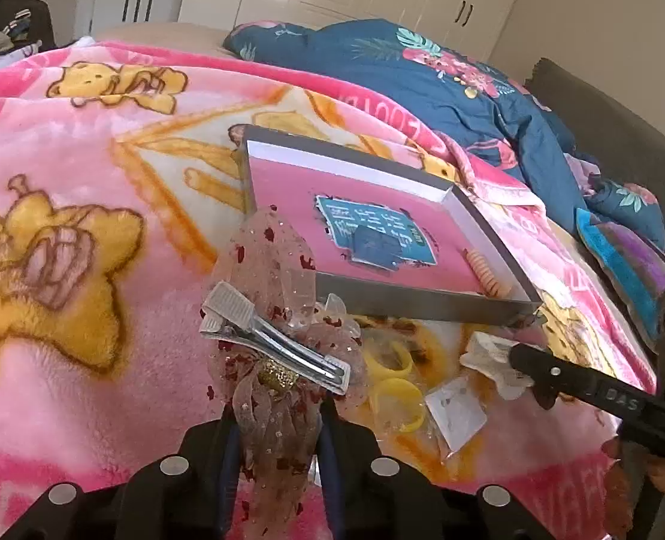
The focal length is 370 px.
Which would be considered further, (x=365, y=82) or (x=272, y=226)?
(x=365, y=82)

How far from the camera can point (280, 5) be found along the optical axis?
82.30 inches

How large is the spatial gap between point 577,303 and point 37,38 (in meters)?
2.372

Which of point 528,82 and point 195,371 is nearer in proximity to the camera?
point 195,371

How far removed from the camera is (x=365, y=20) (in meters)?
0.745

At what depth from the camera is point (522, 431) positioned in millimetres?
249

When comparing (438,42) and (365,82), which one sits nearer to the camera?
(365,82)

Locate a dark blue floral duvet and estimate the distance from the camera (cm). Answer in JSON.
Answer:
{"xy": [446, 77], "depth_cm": 66.1}

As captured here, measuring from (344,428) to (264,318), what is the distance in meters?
0.037

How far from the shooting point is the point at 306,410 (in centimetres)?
9.5

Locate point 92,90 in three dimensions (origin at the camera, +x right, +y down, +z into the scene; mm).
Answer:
(-312, -259, 382)

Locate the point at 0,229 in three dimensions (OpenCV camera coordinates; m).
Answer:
(-0.247, -0.040, 0.194)

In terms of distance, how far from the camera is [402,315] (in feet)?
0.955

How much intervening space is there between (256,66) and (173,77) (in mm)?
180

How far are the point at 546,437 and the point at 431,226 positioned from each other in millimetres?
276

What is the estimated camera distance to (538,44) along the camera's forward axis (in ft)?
6.895

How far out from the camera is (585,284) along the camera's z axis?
53.0cm

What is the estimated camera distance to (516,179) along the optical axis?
0.693 m

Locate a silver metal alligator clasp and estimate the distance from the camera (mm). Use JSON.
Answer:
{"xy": [278, 340], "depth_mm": 95}
